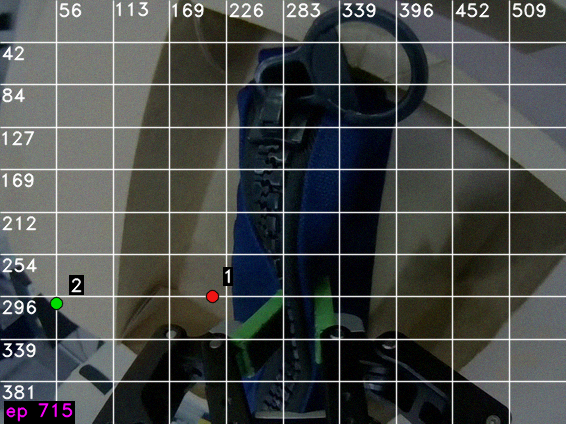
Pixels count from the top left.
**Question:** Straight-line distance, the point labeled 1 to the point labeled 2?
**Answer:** 13.6 centimetres.

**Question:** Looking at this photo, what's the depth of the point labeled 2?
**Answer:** 21.2 centimetres.

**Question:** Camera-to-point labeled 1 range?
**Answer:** 26.6 centimetres.

